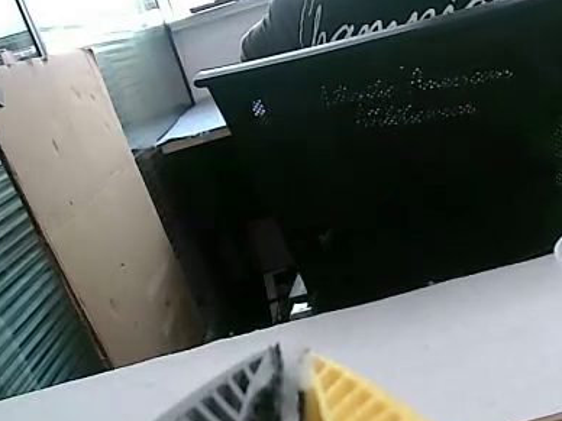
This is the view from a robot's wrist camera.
1. I'd like the distance from the camera to the brown board at pixel column 84, row 216. Use centimetres. Number only.
116.4
2. I'd like the distance from the camera to the spot at column 204, row 42. Use centimetres. Number only.
197.2
3. I'd like the distance from the camera to the spot at column 497, row 402. Use centimetres. Number only.
34.5
